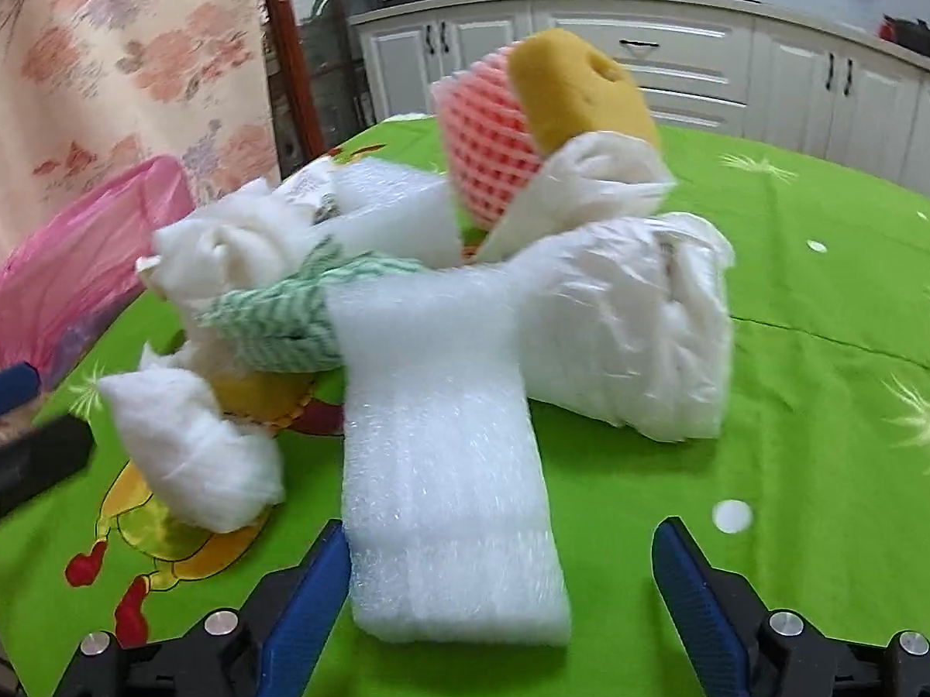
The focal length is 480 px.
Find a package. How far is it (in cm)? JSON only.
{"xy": [624, 315], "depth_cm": 12.8}
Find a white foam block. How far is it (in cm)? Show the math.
Position in the image: (443, 480)
Endpoints: (344, 474), (538, 453)
Apparent size = √((538 - 344)² + (474 - 453)²) = 195 px
True size ≈ 5.1 cm
Distance = focal length × true size / apparent size = 480 × 5.1 / 195 = 12.6 cm
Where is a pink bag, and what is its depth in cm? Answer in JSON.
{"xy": [111, 231], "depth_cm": 24.5}
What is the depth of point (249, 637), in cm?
6.8
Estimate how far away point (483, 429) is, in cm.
12.5
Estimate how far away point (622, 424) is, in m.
0.149
